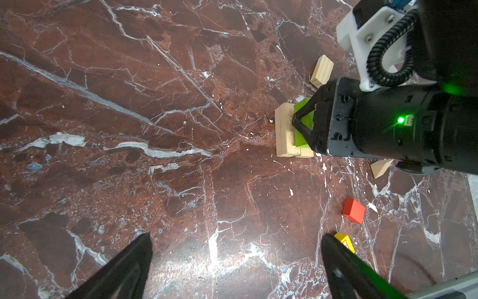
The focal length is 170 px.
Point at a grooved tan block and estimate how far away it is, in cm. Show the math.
Pixel: (322, 71)
Edges: (316, 87), (328, 58)
Size in the image = sqrt((328 - 316)^2 + (87 - 58)^2) = 31 px
Actual size: about 6.3 cm
Distance = focal length * actual size / size in the image = 170 * 6.3 / 31 = 34.5 cm
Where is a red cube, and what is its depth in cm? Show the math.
Pixel: (354, 210)
Edges: (343, 207), (364, 213)
Size in the image = sqrt((364 - 343)^2 + (213 - 207)^2) = 22 px
Actual size: about 3.7 cm
Distance = focal length * actual size / size in the image = 170 * 3.7 / 22 = 28.6 cm
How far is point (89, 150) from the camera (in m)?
0.193
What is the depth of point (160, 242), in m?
0.201
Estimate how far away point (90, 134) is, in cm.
19.6
